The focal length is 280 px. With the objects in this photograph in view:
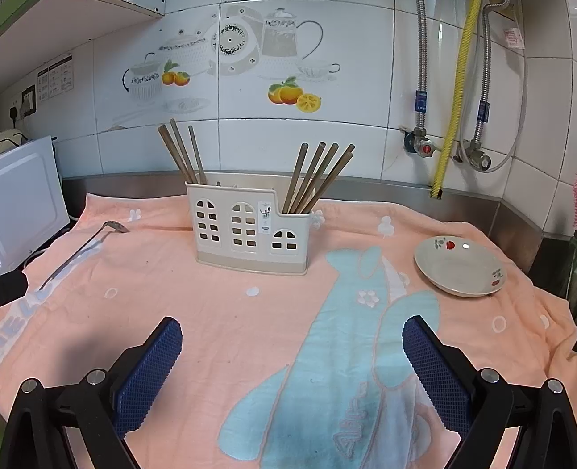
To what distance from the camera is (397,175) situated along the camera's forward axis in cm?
52.1

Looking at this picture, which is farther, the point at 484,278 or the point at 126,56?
the point at 126,56

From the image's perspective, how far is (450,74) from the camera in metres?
0.400

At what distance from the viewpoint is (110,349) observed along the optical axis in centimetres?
27.7

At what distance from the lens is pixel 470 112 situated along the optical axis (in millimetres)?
412

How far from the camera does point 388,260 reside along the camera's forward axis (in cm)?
48.2

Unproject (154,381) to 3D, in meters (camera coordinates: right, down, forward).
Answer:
(-0.047, 0.051, 0.078)

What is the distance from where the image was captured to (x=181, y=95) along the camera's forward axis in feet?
1.555

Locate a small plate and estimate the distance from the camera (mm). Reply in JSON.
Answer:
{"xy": [461, 271], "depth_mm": 428}

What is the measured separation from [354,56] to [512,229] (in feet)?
1.587

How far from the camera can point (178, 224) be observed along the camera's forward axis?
0.541 meters

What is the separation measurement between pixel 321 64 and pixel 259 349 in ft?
1.559

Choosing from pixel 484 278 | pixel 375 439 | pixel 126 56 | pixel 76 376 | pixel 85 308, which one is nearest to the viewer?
pixel 375 439

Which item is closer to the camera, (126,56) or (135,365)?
(135,365)

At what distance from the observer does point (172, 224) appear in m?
0.541

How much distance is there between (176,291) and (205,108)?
0.352m

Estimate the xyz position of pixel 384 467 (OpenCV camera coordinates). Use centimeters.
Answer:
(8.9, 21.5, 17.3)

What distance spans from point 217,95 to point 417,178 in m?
0.434
